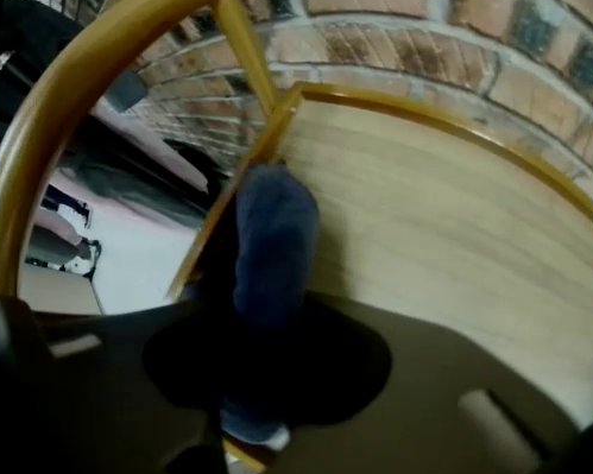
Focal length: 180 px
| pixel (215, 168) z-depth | 818 millimeters |
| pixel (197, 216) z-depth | 553 millimeters |
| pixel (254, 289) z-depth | 77 millimeters |
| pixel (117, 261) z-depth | 1016 millimeters |
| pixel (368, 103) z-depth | 121 millimeters |
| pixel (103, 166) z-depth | 238 millimeters |
